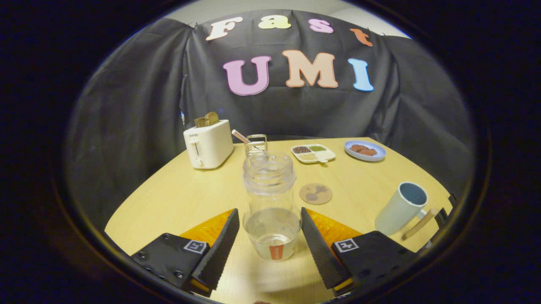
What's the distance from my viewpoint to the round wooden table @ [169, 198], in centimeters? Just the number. 28.0
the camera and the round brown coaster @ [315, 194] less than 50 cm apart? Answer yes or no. yes
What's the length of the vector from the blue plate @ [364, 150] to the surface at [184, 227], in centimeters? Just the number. 65.9
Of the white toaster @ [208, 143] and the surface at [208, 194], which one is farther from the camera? white toaster @ [208, 143]
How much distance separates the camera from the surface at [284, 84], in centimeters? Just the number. 68.0
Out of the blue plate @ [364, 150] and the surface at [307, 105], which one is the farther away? surface at [307, 105]
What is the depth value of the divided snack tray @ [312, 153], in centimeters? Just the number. 49.1
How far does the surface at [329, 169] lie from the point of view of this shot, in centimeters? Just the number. 40.4
